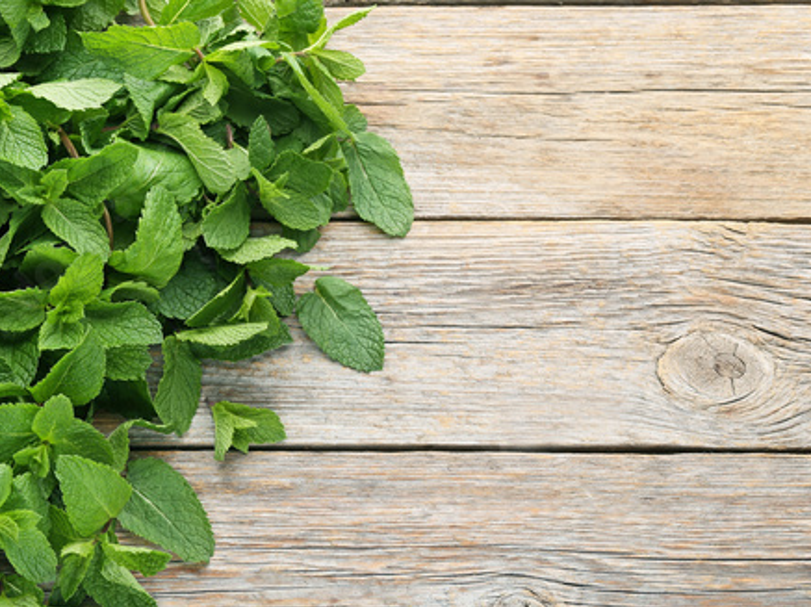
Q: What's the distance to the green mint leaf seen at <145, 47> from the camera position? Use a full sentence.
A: Relative to the camera, the green mint leaf seen at <145, 47> sits at a depth of 544 millimeters.
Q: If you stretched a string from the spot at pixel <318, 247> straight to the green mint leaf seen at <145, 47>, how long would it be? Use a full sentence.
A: The distance of the spot at pixel <318, 247> from the green mint leaf seen at <145, 47> is about 120 millimeters.
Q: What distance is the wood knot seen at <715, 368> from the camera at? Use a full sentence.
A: The camera depth at the wood knot seen at <715, 368> is 578 millimeters.
